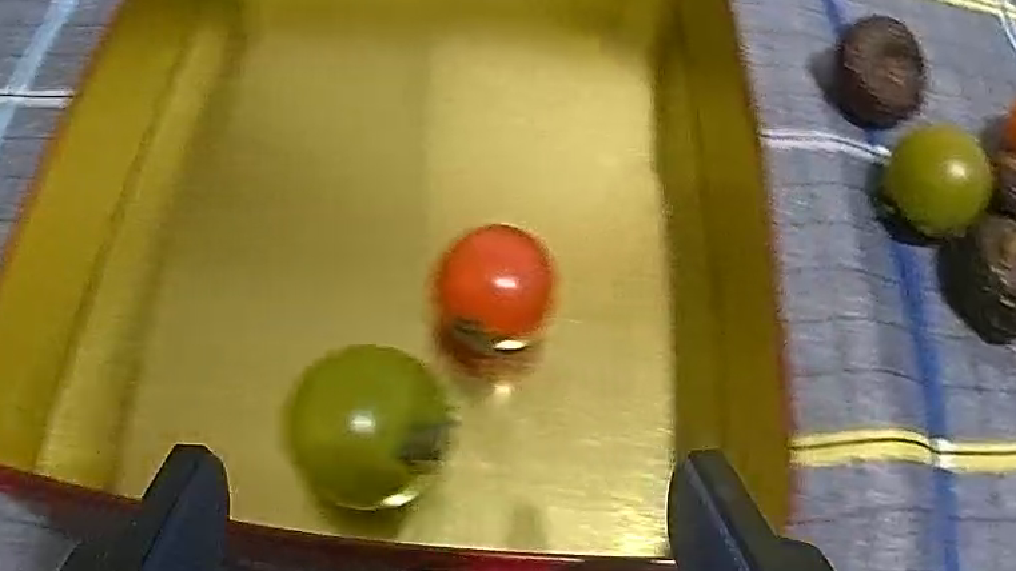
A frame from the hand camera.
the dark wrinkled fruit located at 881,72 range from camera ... 25.1 cm
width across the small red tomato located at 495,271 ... 2.9 cm
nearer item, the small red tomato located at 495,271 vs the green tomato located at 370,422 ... the green tomato
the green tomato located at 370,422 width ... 3.6 cm
